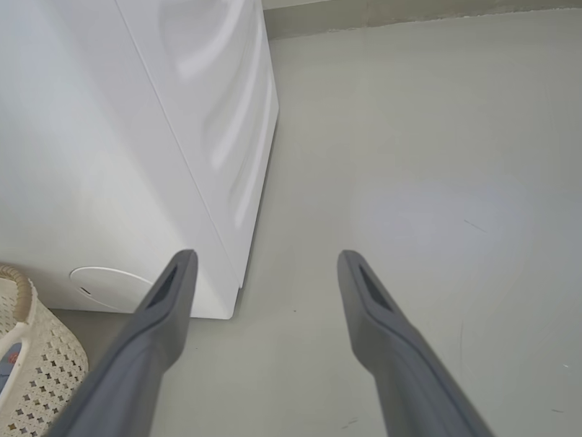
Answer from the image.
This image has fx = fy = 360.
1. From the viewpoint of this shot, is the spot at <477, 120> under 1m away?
Yes
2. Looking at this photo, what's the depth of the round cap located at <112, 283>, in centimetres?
34.4cm
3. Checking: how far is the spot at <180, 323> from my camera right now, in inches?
3.2in
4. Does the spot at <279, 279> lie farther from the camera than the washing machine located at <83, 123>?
Yes
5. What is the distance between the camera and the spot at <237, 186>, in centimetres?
40.1cm
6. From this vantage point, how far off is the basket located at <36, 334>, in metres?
0.296m
